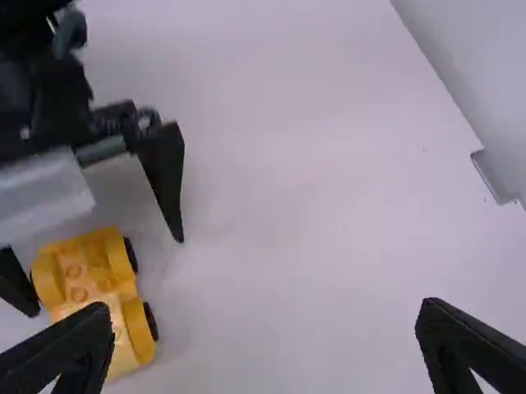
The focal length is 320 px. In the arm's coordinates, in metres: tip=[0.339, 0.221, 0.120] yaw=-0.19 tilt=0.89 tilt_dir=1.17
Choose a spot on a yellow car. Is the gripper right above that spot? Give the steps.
Yellow car: pixel (79, 271)
Spot straight below the gripper: (215, 332)
Gap right in the picture ≈ -0.092 m
Gap up in the picture ≈ 0.036 m
Picture right, in the arm's axes = (cos(yaw), sin(yaw)) = (cos(-0.19), sin(-0.19)) = (0.982, -0.189)
Picture up, in the arm's axes = (-sin(yaw), cos(yaw)) = (0.189, 0.982)
Move = gap right × picture right + gap up × picture up = -0.092 × (0.982, -0.189) + 0.036 × (0.189, 0.982) = (-0.084, 0.053) m
New position = tip + move = (0.339, 0.221) + (-0.084, 0.053) = (0.255, 0.274) m
Length of the move = √((-0.084)² + 0.053²) = 0.099 m
Lined up (within 0.02 m)? 0.099 ≥ 0.02, so no
